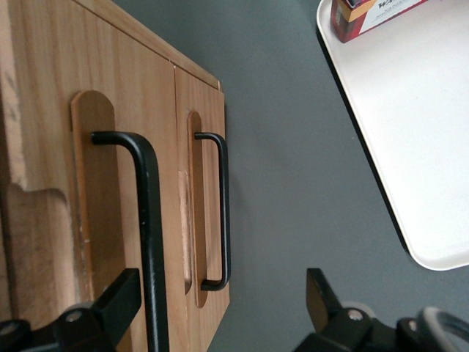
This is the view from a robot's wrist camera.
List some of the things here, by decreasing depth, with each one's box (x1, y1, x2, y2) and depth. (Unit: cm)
white tray: [317, 0, 469, 271], 35.0 cm
wooden cabinet: [0, 0, 229, 351], 13.4 cm

